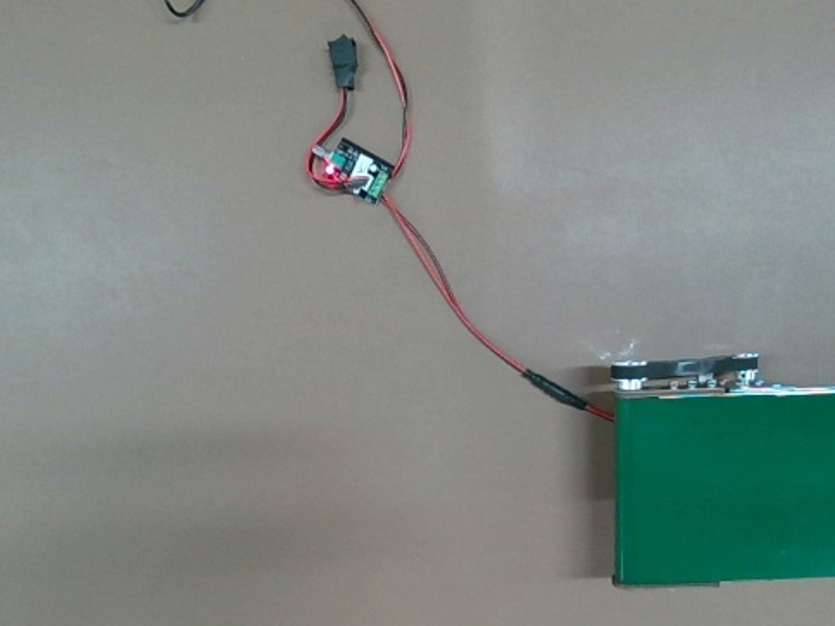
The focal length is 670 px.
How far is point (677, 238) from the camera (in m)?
0.55
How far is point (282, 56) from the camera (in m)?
0.54
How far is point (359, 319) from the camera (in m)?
0.57
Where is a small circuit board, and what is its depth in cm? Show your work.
Position in the image: (363, 171)
Edge pixels: (330, 155), (384, 185)
Span in pixels = sqrt((384 - 330)**2 + (185 - 155)**2) = 62 px
Real span ~ 5.0 cm
Depth = focal length * real span / span in pixels = 670 * 5.0 / 62 = 54.0 cm
